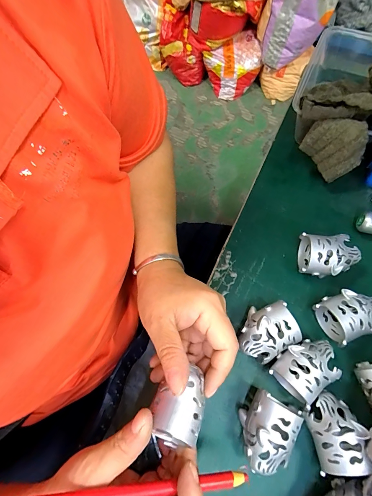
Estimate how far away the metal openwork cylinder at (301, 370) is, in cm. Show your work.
Opposite edges: (284, 388), (330, 344)
Actual span ≈ 5.6 cm
Span in pixels = √((330 - 284)² + (388 - 344)²) = 64 px
Focal length ≈ 260 px
Depth = focal length × actual span / span in pixels = 260 × 5.6 / 64 = 22.8 cm
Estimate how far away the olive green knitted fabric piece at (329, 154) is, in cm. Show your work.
Opposite edges: (298, 147), (365, 147)
Actual span ≈ 7.2 cm
Span in pixels = 365 - 298 = 67 px
Depth = focal length × actual span / span in pixels = 260 × 7.2 / 67 = 27.9 cm
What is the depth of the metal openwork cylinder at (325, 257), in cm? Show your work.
Opposite edges: (297, 255), (361, 255)
Actual span ≈ 6.5 cm
Span in pixels = 361 - 297 = 64 px
Depth = focal length × actual span / span in pixels = 260 × 6.5 / 64 = 26.4 cm
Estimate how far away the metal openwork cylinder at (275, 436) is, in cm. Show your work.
Opposite edges: (263, 389), (263, 475)
Actual span ≈ 7.1 cm
Span in pixels = 475 - 389 = 86 px
Depth = focal length × actual span / span in pixels = 260 × 7.1 / 86 = 21.5 cm
